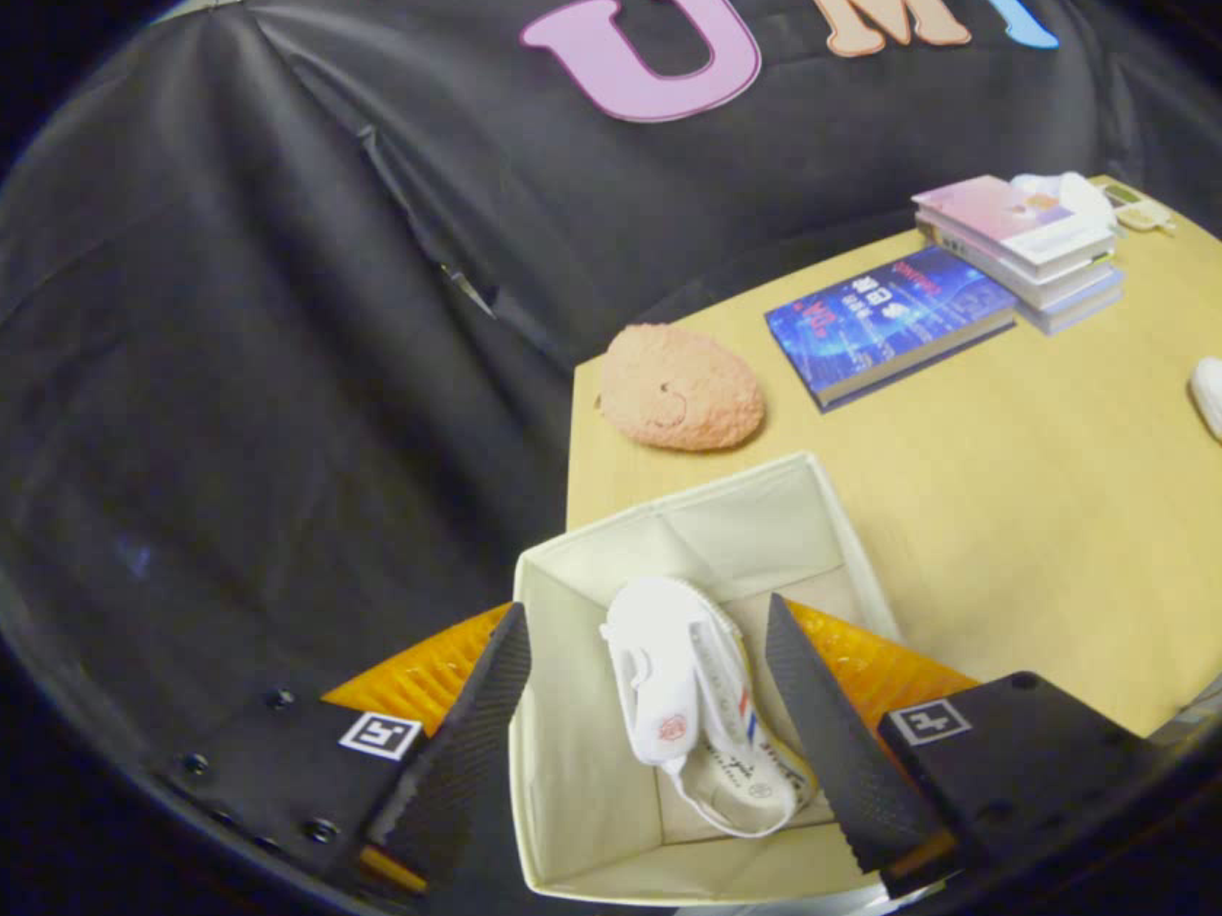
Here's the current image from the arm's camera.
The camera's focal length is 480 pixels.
Facing the lens head-on, would the blue book be off to your right or left?
[a] left [b] right
-> a
Listing them left to right as the camera sees them, which should I name first, the blue book or the fuzzy peach plush?
[a] the blue book [b] the fuzzy peach plush
-> b
